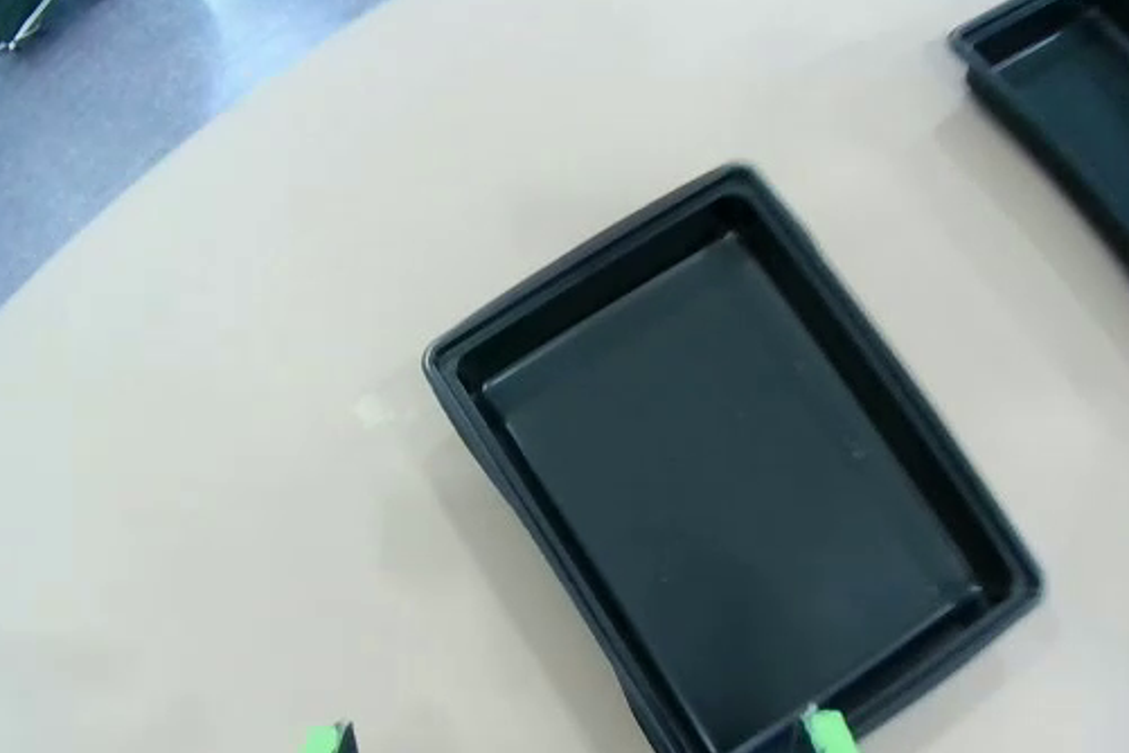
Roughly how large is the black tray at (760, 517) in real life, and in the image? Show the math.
True size ≈ 18.7 cm
Edges: (579, 249), (884, 718)
Size in pixels = √((884 - 579)² + (718 - 249)²) = 559 px
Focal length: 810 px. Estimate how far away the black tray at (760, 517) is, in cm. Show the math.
Depth = focal length × true size / size in pixels = 810 × 18.7 / 559 = 27.1 cm
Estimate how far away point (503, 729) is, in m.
0.282
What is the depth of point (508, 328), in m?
0.280
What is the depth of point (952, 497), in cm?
25.8
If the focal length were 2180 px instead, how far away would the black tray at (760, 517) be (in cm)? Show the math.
Depth = focal length × true size / size in pixels = 2180 × 18.7 / 559 = 72.9 cm
